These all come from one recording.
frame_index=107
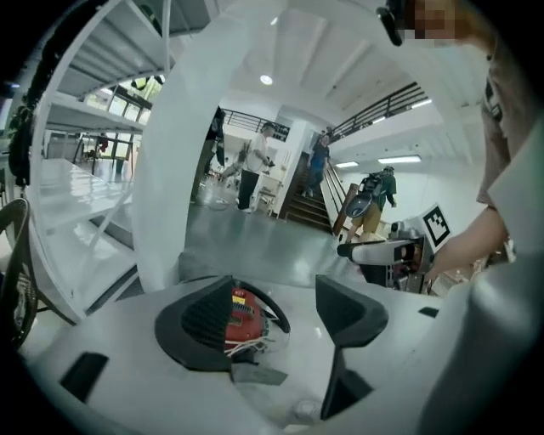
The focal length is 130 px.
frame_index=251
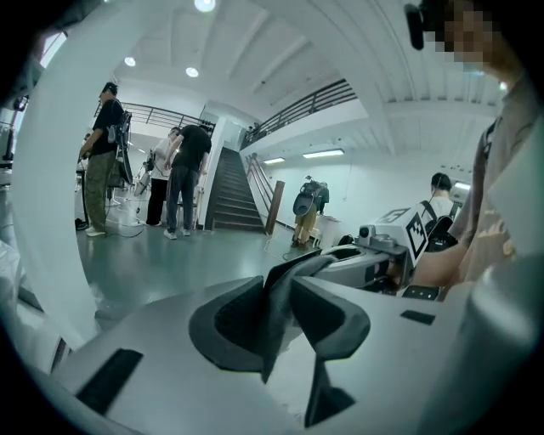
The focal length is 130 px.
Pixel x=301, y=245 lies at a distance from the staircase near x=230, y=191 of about 2.20 m.
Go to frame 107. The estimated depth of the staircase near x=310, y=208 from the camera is 3.07 m.
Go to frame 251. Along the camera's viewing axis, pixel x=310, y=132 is 2.27 m out.
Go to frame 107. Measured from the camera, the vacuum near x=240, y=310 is 0.39 m away.
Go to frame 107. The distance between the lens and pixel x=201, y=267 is 0.73 m.
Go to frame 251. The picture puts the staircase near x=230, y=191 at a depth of 3.23 m.
